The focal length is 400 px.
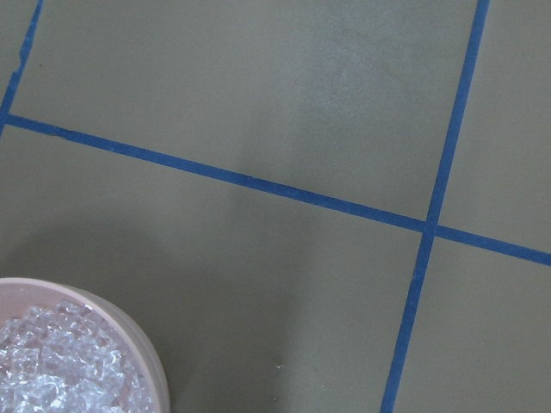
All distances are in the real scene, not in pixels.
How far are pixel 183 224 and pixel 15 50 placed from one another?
0.24 metres

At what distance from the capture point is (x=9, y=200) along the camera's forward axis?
36.2cm

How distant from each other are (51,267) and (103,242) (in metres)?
0.05

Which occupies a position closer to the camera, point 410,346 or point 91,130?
point 410,346

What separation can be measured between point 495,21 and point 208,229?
1.049 ft

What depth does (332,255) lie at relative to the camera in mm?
342

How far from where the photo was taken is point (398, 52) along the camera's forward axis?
36.0 centimetres

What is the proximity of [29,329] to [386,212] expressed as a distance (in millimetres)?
305

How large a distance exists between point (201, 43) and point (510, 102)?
283mm

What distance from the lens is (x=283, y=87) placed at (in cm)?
36.2

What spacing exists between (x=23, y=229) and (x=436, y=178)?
37.0 cm

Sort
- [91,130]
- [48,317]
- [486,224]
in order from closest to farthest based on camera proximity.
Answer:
[48,317] < [486,224] < [91,130]

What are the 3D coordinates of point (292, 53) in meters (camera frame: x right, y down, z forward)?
(0.014, -0.139, 0.365)

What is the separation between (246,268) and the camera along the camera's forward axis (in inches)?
13.57

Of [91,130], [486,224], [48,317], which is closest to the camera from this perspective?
[48,317]

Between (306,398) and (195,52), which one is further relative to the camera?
(195,52)

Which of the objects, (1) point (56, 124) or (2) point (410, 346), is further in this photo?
(1) point (56, 124)

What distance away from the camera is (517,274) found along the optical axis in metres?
0.33

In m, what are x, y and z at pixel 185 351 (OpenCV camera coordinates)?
(-0.077, 0.125, 0.339)

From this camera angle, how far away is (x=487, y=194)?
0.34 m

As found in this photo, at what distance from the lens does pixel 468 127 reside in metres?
0.35

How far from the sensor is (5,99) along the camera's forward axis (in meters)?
0.37

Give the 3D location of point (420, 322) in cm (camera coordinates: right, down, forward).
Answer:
(12.0, 9.8, 33.2)
